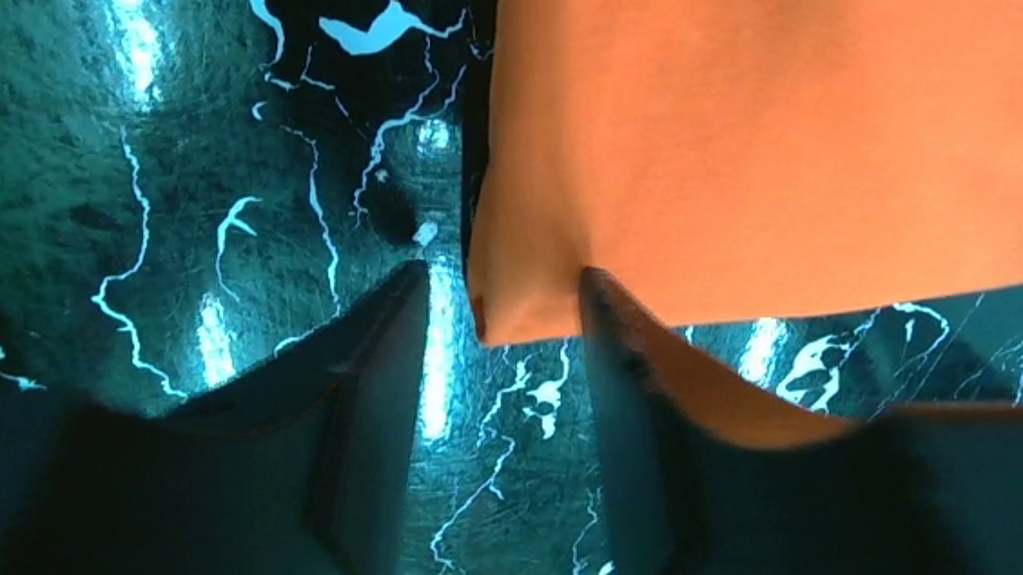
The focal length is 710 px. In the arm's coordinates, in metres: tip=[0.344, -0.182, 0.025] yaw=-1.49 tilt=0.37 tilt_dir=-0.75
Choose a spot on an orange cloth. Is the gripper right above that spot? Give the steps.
Orange cloth: at (793, 55)
Spot straight below the gripper: (503, 281)
Offset right in the picture: about 0.055 m
Offset up in the picture: about 0.048 m
Picture right, in the arm's axes = (cos(yaw), sin(yaw)) = (cos(-1.49), sin(-1.49)) = (0.081, -0.997)
Picture up, in the arm's axes = (-sin(yaw), cos(yaw)) = (0.997, 0.081)
Move = offset right * picture right + offset up * picture up = 0.055 * (0.081, -0.997) + 0.048 * (0.997, 0.081) = (0.052, -0.051) m
Target = tip + move = (0.344, -0.182) + (0.052, -0.051) = (0.396, -0.233) m
Length of the move = sqrt(0.052^2 + (-0.051)^2) = 0.073 m
Lined up (within 0.02 m)? 0.073 >= 0.02, so no
